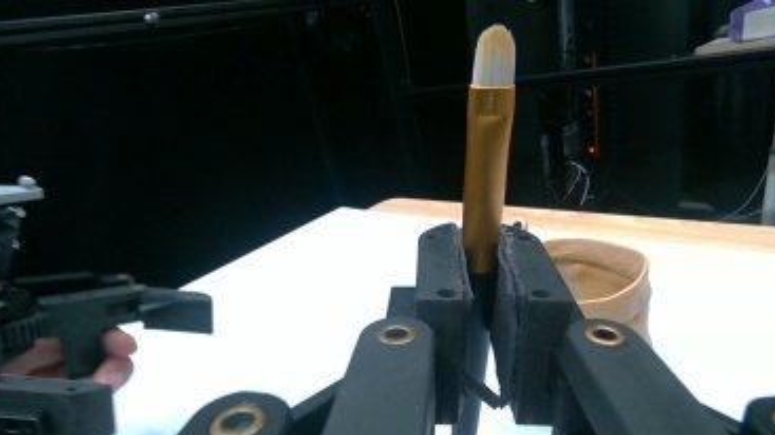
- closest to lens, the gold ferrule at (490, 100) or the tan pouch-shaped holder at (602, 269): The gold ferrule.
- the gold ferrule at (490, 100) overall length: 40 mm.
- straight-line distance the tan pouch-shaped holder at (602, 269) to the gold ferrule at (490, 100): 198 mm.
